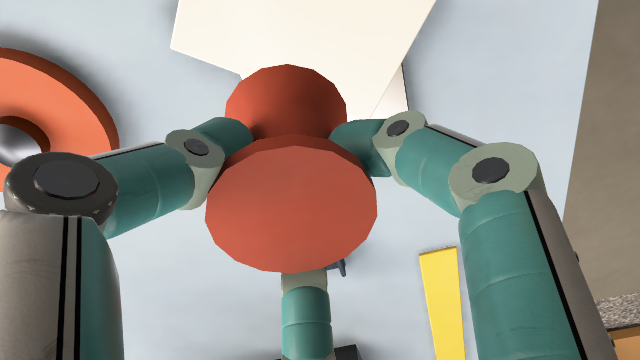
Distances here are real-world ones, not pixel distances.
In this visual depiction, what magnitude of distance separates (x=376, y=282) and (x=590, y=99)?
1.16 meters

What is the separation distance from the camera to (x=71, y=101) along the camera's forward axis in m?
0.33

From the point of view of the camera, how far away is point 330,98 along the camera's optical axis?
0.15 m

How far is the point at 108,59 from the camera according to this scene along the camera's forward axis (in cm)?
32.5

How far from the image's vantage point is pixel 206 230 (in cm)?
45.3

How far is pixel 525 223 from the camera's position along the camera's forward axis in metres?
0.07

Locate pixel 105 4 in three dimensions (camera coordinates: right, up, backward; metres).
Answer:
(-0.170, 0.139, -0.299)

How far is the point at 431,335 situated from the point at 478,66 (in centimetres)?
45.7

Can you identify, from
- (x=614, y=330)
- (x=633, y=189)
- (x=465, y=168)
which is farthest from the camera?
(x=614, y=330)

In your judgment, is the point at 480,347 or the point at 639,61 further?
the point at 639,61

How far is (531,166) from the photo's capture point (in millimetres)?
73

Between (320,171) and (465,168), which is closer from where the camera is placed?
(465,168)

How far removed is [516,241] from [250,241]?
0.255ft

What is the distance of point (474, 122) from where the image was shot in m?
0.38

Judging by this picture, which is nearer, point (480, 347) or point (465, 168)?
point (480, 347)

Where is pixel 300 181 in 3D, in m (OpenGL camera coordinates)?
(-0.005, 0.000, -0.105)

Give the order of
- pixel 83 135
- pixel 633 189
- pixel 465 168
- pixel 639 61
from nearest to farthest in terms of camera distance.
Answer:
pixel 465 168 → pixel 83 135 → pixel 639 61 → pixel 633 189

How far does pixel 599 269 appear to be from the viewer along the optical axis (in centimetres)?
180.4

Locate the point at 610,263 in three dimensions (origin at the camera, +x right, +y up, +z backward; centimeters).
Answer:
(137.2, -39.4, -178.0)

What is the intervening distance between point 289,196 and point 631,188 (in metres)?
1.87

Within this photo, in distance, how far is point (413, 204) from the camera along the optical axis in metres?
0.45

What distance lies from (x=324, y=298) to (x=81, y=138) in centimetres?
31.8

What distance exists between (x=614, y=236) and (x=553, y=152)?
166.0 cm
